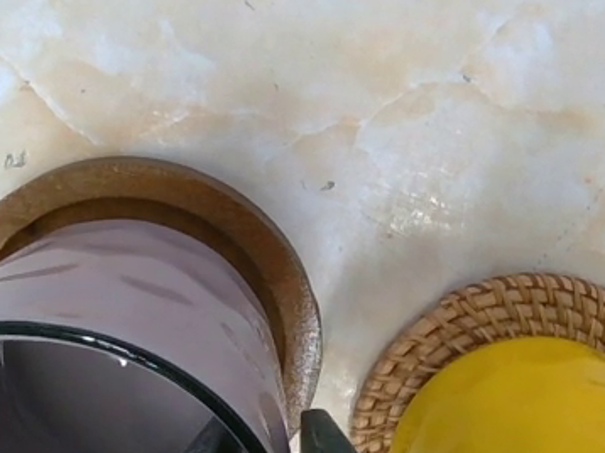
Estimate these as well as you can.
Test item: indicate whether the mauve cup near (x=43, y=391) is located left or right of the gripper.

left

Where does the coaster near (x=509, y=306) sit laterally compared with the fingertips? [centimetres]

6.9 cm right

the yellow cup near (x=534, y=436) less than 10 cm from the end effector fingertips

yes

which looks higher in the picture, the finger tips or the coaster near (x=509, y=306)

the coaster near (x=509, y=306)

